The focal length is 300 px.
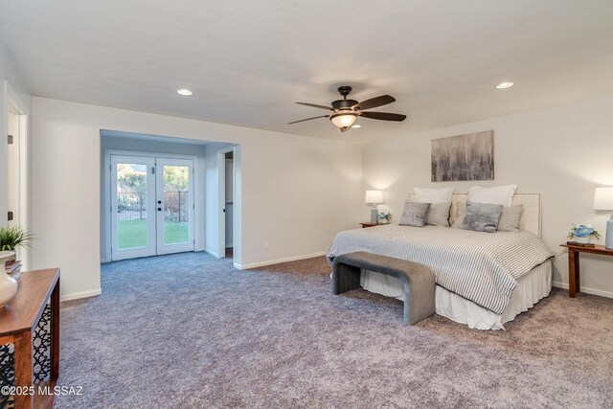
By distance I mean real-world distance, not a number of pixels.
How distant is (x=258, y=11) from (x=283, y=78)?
99cm

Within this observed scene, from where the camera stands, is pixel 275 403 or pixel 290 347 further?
pixel 290 347

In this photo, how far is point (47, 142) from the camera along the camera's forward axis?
11.0 feet

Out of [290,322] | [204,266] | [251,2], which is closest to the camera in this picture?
[251,2]

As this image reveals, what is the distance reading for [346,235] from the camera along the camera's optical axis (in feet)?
13.0

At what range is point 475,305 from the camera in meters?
2.73

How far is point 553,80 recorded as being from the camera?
9.44 ft

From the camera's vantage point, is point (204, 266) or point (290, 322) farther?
point (204, 266)

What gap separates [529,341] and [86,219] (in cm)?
476

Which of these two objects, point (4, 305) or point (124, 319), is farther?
point (124, 319)

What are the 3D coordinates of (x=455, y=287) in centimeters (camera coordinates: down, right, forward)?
(79, 142, 281)

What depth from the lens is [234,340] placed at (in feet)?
8.21

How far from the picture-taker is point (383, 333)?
2.61 meters

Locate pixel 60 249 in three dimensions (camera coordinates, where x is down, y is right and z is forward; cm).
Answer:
(53, -287, 345)

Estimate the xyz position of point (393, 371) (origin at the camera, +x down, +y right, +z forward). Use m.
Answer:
(1.17, 0.61, 2.06)

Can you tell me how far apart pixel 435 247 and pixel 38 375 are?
3399 millimetres

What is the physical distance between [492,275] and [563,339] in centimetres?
70

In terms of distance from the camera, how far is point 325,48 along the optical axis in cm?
220

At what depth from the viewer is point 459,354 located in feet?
7.42

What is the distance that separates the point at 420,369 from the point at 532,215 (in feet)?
10.2

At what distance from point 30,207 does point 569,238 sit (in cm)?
623

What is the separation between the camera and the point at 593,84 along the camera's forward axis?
3000 millimetres

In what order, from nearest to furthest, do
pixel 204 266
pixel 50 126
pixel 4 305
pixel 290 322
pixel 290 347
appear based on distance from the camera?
1. pixel 4 305
2. pixel 290 347
3. pixel 290 322
4. pixel 50 126
5. pixel 204 266
